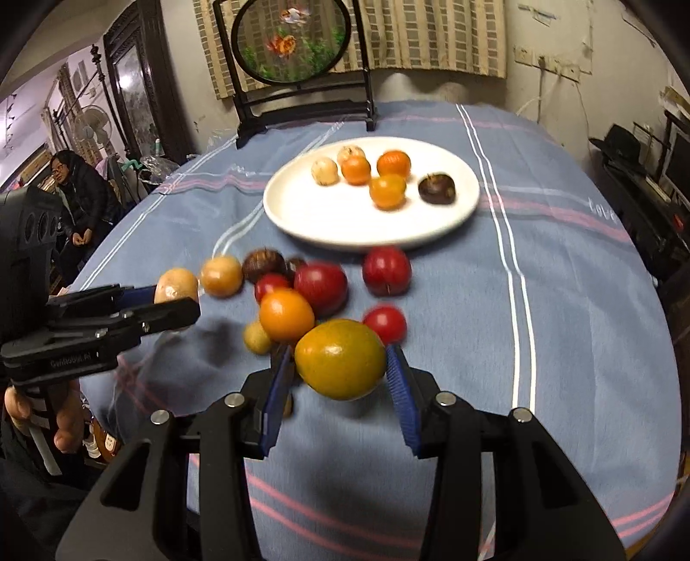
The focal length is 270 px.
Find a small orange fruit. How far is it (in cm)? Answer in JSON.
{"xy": [286, 316], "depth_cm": 17.0}
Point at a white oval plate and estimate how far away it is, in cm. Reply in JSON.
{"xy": [339, 217], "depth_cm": 29.1}
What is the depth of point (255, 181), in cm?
41.1
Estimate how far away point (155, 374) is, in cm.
18.3
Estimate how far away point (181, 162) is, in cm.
129.7
